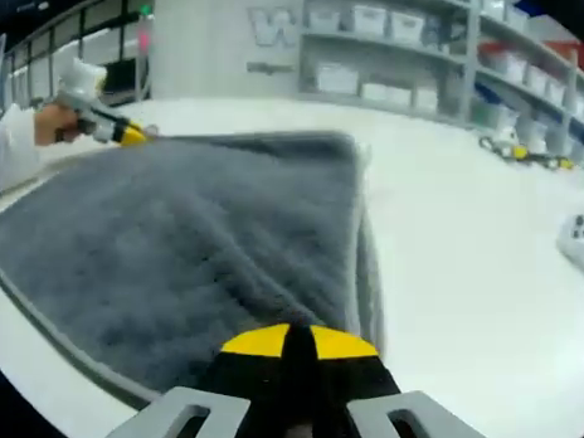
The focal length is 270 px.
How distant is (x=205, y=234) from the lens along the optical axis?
6.78 inches

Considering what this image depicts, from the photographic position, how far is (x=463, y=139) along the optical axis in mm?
747

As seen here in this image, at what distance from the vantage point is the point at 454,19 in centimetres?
179.7

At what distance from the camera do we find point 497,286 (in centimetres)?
15.9

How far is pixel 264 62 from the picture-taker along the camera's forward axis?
2432 millimetres

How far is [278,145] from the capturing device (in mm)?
304

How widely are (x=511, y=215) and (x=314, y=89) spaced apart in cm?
234.4

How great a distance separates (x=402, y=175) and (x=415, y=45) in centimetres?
203.1

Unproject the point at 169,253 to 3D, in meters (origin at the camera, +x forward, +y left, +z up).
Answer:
(0.162, 0.080, -0.023)

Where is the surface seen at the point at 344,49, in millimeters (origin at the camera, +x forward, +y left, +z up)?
(2278, -536, 1707)

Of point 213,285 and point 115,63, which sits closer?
point 213,285

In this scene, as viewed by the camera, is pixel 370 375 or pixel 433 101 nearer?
pixel 370 375

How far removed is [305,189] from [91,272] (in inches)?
7.21

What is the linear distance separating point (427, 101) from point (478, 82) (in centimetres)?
91.3

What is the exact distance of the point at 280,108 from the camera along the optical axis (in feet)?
2.63

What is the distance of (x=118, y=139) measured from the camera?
1.135 feet

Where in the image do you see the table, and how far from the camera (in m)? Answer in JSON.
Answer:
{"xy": [476, 244], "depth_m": 0.208}

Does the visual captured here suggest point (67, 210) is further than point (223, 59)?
No
